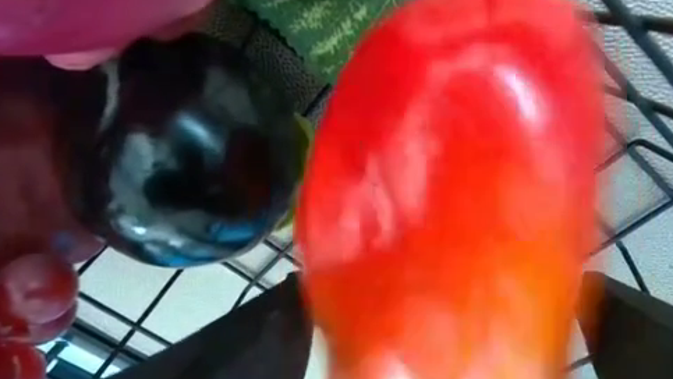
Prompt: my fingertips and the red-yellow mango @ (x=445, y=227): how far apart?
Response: Roughly 3.2 centimetres.

